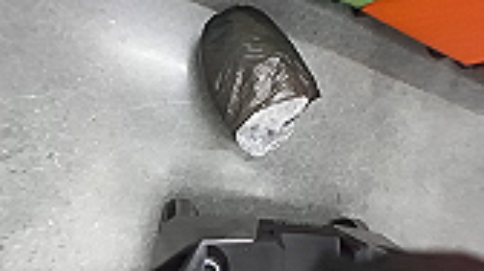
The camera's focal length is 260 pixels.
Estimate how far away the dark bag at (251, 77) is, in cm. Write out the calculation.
Physical size ~ 23.6 cm
Edges: (215, 99), (297, 52)
Size in pixels = sqrt((297 - 215)**2 + (99 - 52)**2) = 95 px
Distance from the camera = focal length * physical size / size in pixels = 260 * 23.6 / 95 = 64.6 cm
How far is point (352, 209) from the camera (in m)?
0.99
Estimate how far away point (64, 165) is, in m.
0.65
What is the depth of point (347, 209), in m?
0.98
